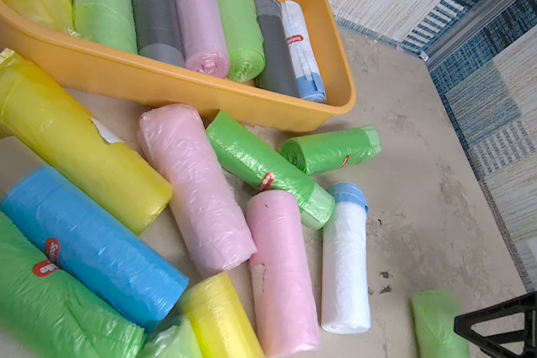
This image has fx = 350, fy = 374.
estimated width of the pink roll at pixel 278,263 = 4.8 cm
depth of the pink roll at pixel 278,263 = 29.4 cm
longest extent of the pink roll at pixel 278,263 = 12.8 cm
